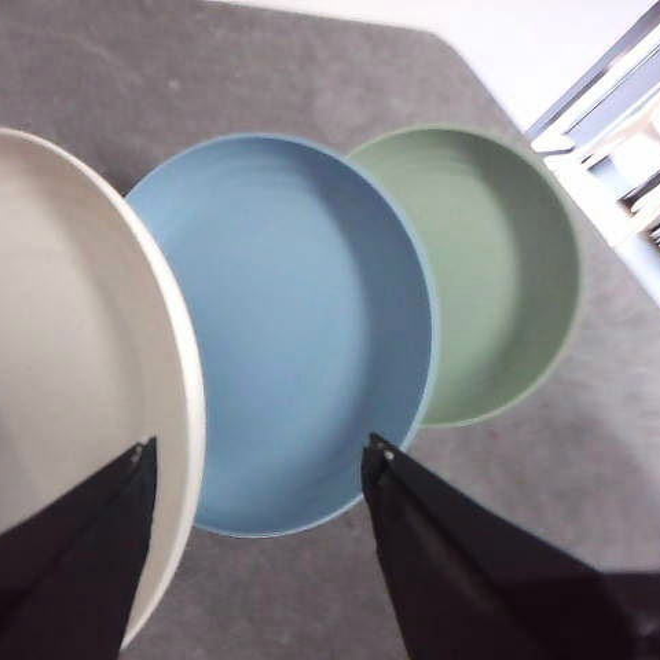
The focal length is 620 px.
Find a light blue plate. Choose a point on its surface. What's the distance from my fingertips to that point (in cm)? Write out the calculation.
Where the fingertips would meet: at (261, 457), depth ≈ 13.3 cm
Light blue plate: at (296, 261), depth ≈ 33.2 cm
Forward = object depth − fingertip depth = 33.2 − 13.3 = 19.9 cm
Right of the fingertips ≈ 1.8 cm
Down from the fingertips ≈ -6.4 cm
Distance = √(forward² + right² + down²) = √(19.9² + 1.8² + (-6.4)²) = 21.0 cm
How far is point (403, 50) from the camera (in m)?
0.89
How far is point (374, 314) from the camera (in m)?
0.31
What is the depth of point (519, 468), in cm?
52.9
